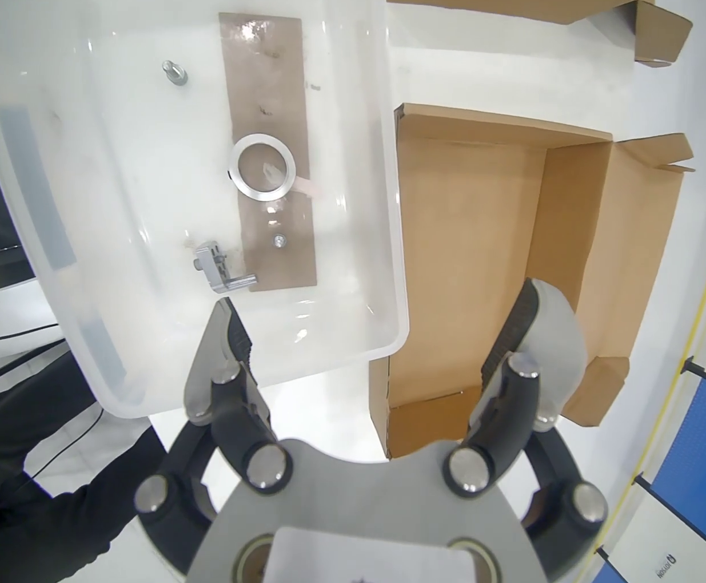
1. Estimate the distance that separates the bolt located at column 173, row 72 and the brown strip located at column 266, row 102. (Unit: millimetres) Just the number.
64
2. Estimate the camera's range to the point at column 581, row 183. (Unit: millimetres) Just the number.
251
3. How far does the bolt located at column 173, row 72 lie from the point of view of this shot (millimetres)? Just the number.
173
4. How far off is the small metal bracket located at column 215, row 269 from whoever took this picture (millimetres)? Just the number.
217
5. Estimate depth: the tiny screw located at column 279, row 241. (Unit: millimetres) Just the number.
244
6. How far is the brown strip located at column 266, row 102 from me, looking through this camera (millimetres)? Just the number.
205
